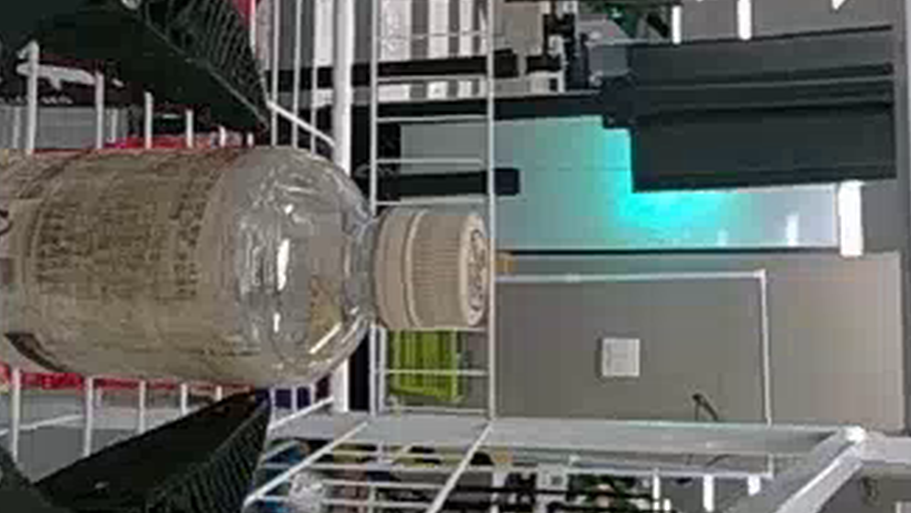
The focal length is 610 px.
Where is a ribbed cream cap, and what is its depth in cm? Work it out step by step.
Pixel: (430, 248)
Edges: (433, 211), (433, 329)
Span in the image = 329 - 211 = 118 px
True span ~ 2.9 cm
Depth = focal length * true span / span in the image = 610 * 2.9 / 118 = 15.0 cm
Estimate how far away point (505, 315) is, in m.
2.06
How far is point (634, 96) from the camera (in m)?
1.27
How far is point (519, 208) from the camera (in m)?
2.15
